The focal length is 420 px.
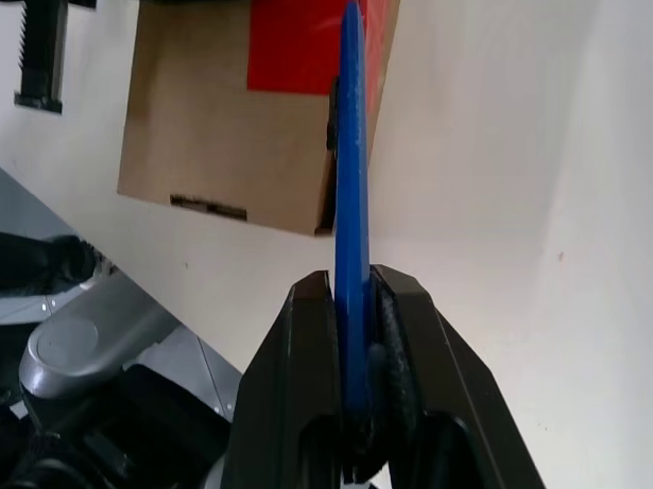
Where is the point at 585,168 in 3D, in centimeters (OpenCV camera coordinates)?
(11.0, -3.2, 17.5)

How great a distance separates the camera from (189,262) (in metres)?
0.23

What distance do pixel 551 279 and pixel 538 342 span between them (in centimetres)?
2.9

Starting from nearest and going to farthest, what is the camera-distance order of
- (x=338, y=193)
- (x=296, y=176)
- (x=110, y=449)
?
(x=338, y=193) < (x=296, y=176) < (x=110, y=449)

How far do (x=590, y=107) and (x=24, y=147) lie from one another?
1.048 feet

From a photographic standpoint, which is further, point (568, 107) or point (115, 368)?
point (115, 368)

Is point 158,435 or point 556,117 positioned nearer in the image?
point 556,117

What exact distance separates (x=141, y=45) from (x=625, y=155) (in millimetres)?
200

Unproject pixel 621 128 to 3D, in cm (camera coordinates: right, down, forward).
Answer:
(12.2, -4.8, 17.0)

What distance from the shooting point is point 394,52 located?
194 mm

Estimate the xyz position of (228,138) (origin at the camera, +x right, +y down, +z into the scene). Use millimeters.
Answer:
(-36, -40, 155)

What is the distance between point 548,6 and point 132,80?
0.18 m

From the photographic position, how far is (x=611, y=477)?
0.18 meters

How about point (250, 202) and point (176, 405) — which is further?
point (176, 405)

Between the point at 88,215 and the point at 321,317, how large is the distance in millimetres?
235

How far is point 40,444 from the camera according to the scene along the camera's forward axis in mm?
337

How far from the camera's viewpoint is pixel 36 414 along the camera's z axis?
1.185 feet

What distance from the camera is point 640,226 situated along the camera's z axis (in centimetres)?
17.0

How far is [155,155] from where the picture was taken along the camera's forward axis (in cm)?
16.4

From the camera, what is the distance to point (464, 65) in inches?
7.32

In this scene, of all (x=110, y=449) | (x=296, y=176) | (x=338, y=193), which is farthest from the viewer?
(x=110, y=449)

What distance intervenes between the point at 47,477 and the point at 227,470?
359 mm

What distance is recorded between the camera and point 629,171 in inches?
6.70
